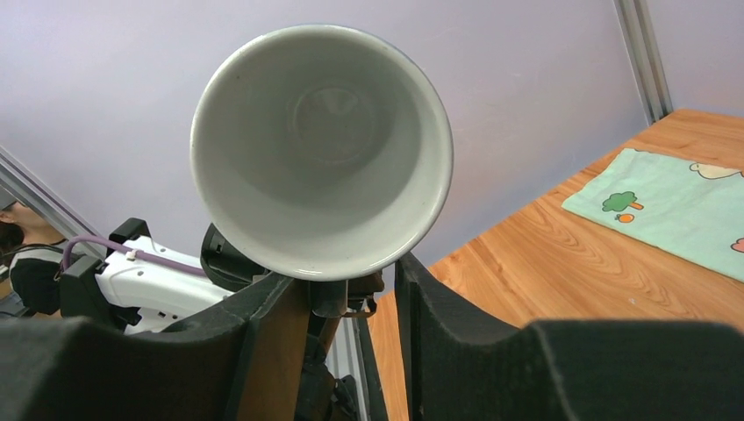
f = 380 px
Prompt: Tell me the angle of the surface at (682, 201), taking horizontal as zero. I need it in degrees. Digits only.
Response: 3

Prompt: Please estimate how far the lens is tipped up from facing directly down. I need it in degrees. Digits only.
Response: 66

